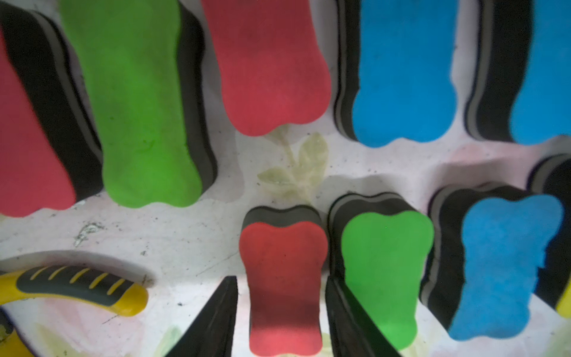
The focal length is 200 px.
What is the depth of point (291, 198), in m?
0.099
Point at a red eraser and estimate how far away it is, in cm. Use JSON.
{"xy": [283, 247], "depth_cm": 8.4}
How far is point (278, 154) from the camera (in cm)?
9.3
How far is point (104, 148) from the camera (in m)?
0.071
